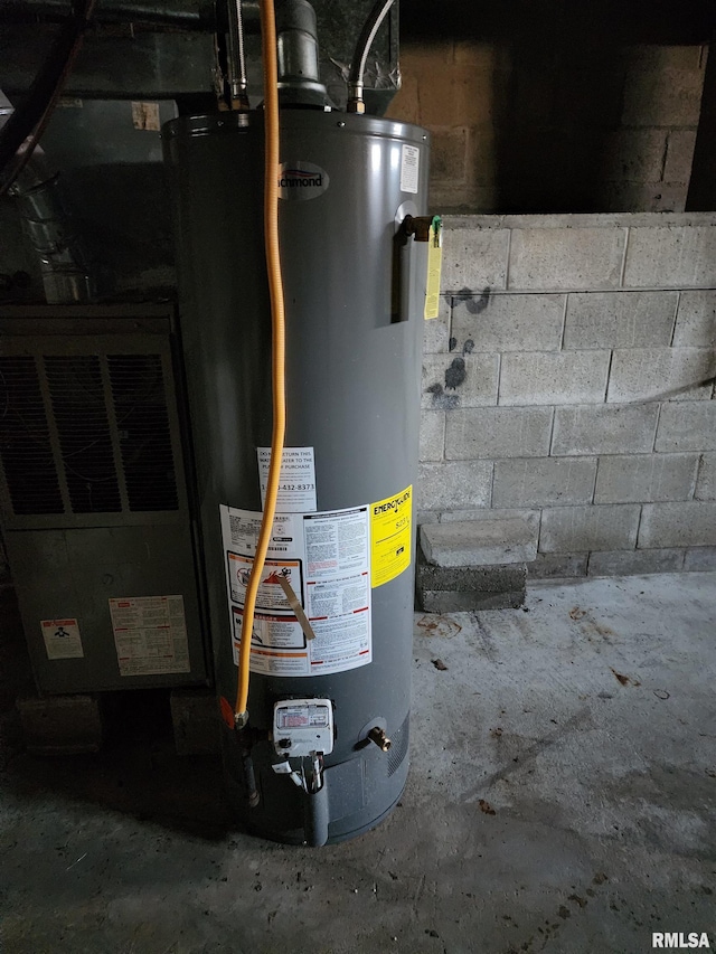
Input: Is the gray water heater tank bigger than the yellow tag @ <434, 267>, or the other way around?
Output: Of the gray water heater tank and the yellow tag @ <434, 267>, the object with the longer maximum extent is the gray water heater tank.
Input: What would the cinder block @ <566, 258> measure tip to tip?
Output: The longest measurement of the cinder block @ <566, 258> is around 0.39 metres.
Input: Before I do anything, I need to know how wide the gray water heater tank is.
Output: The breadth of the gray water heater tank is about 0.44 metres.
